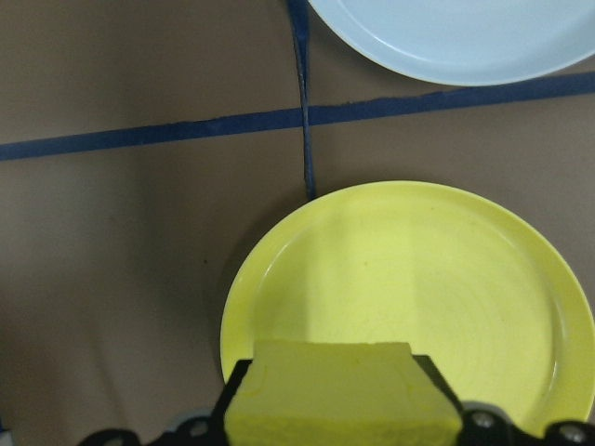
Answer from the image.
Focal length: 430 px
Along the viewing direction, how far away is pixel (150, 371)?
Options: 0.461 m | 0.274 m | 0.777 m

0.274 m

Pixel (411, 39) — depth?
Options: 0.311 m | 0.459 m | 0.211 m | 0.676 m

0.211 m

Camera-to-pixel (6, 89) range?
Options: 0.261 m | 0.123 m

0.261 m

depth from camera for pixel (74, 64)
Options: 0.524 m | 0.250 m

0.250 m

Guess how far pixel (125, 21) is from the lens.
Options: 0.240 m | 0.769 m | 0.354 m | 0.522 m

0.240 m

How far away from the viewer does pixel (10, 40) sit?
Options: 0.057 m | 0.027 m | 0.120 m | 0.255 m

0.255 m

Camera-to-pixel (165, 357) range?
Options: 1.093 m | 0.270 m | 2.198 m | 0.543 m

0.270 m

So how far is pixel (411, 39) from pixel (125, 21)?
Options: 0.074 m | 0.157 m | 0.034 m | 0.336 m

0.157 m

